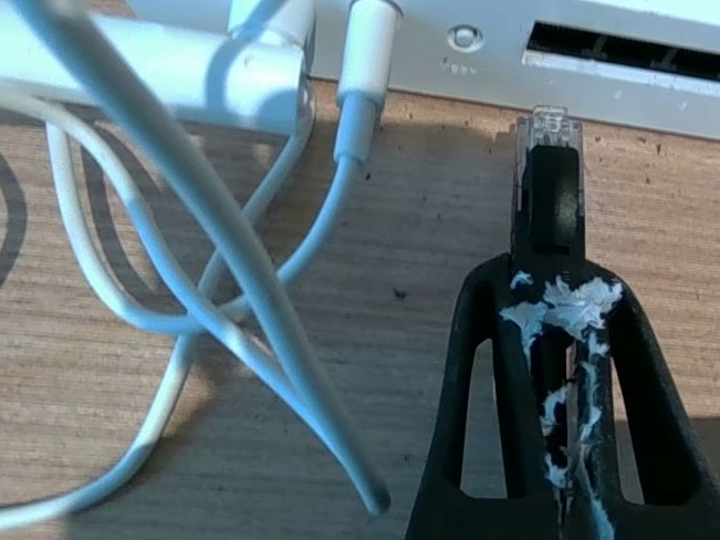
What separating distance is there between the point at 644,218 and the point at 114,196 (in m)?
0.103

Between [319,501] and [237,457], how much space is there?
0.052 feet

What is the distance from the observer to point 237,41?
0.123 m

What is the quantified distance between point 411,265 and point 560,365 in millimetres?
44

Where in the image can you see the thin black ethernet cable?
(550, 132)

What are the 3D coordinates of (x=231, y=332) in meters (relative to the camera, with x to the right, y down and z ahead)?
(-0.019, 0.010, 0.113)

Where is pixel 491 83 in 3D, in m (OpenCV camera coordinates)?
(0.026, -0.037, 0.142)

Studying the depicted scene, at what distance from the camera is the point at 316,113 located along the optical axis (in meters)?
0.150

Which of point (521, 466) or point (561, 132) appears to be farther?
point (561, 132)

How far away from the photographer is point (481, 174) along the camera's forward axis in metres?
0.145

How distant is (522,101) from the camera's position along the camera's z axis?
0.146 meters

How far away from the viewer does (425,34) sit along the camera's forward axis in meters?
0.133

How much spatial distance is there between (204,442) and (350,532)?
0.095 feet

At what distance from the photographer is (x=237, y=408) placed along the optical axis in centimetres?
12.8

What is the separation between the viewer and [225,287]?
5.30 inches

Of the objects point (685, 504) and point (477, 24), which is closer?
point (685, 504)

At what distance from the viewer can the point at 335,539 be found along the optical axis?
11.9 cm

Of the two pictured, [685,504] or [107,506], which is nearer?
[685,504]
